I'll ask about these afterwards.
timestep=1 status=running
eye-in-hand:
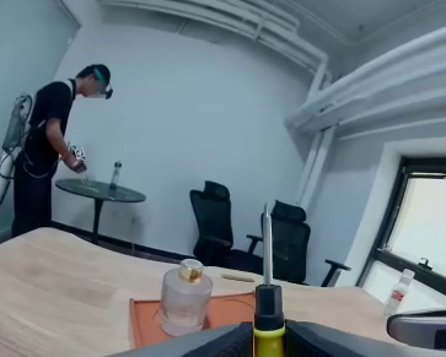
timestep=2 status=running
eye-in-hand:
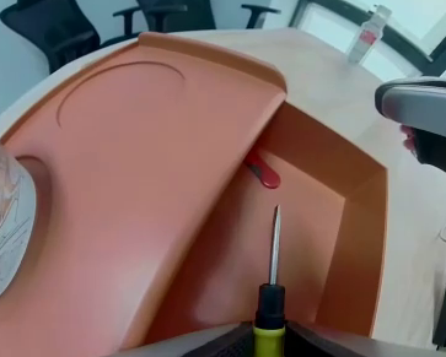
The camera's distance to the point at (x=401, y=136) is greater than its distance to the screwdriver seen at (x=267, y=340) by 0.7 ft.
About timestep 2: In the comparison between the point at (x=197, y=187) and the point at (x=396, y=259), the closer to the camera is the point at (x=197, y=187).
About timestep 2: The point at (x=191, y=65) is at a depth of 0.4 ft.
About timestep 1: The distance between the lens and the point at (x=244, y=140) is 7.0 ft.
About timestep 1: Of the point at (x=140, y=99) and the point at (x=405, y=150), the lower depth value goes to the point at (x=405, y=150).
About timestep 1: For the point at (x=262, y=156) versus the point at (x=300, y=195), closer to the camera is the point at (x=300, y=195).
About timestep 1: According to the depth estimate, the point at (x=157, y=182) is 6.6 ft from the camera.
